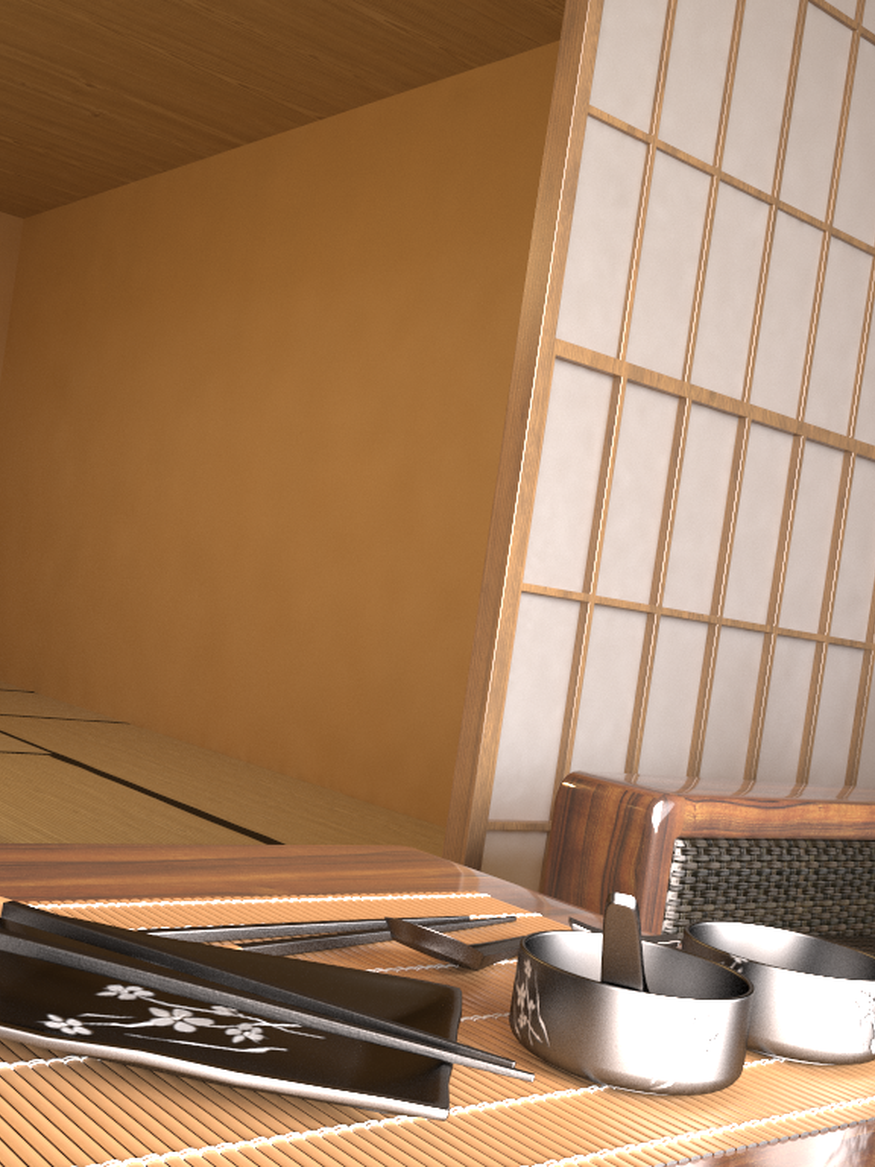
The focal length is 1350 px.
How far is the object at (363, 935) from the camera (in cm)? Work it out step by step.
Endpoints: (237, 946), (518, 941)
True size: about 12.9 cm
Size in the image = sqrt((518 - 237)^2 + (946 - 941)^2) = 281 px
Distance = focal length * true size / size in the image = 1350 * 12.9 / 281 = 62.0 cm
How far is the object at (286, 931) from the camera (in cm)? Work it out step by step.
Endpoints: (153, 935), (468, 923)
True size: about 14.3 cm
Size in the image = sqrt((468 - 153)^2 + (935 - 923)^2) = 315 px
Distance = focal length * true size / size in the image = 1350 * 14.3 / 315 = 61.3 cm
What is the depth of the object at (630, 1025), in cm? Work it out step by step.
Endpoints: (511, 993), (746, 1038)
True size: about 8.7 cm
Size in the image = sqrt((746 - 511)^2 + (1038 - 993)^2) = 239 px
Distance = focal length * true size / size in the image = 1350 * 8.7 / 239 = 49.1 cm
